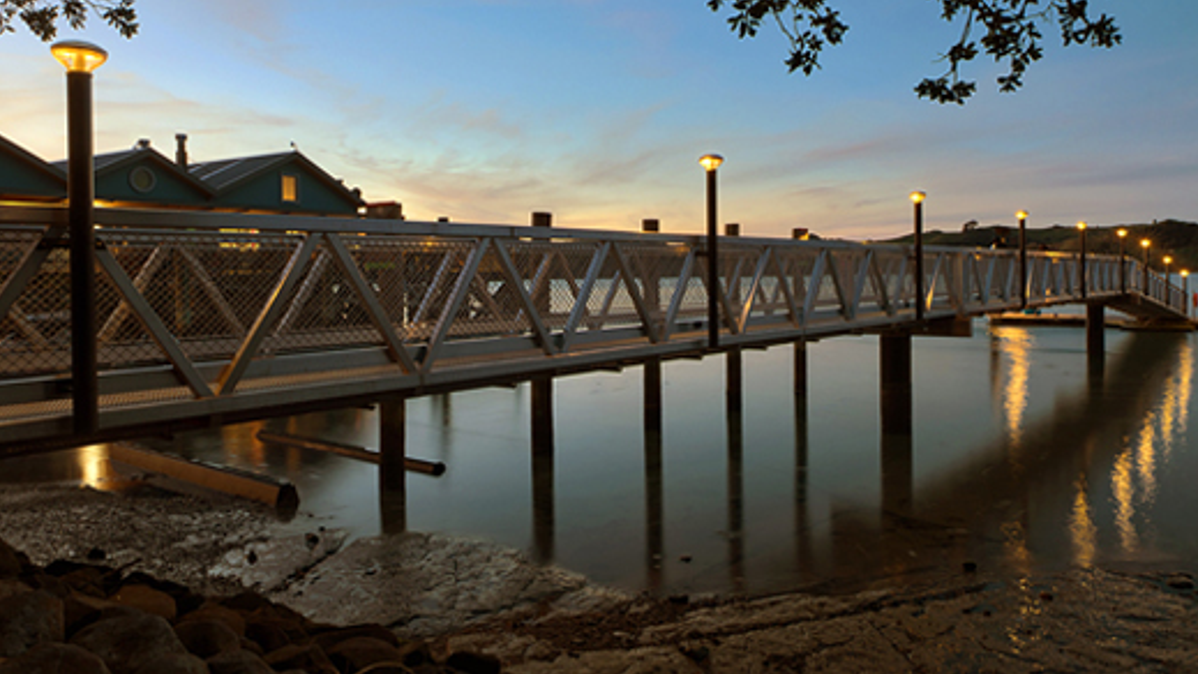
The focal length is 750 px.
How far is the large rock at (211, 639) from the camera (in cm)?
432.8
